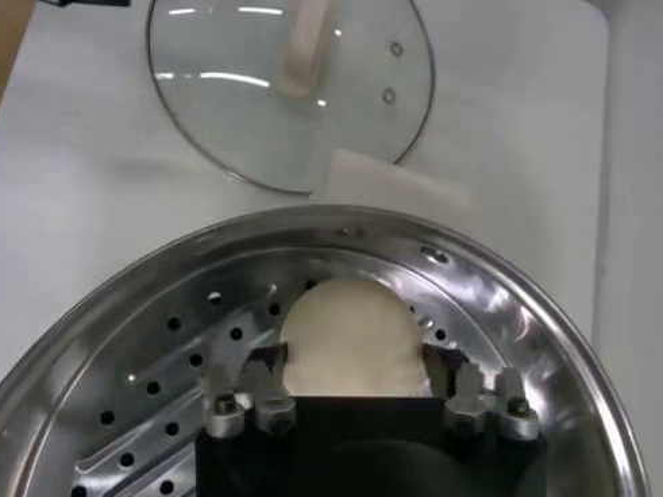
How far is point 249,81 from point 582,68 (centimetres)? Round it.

39 cm

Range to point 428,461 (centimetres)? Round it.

13 cm

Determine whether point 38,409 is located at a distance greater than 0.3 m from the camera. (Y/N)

N

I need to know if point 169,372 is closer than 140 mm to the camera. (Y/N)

N

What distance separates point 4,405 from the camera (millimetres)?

193 mm

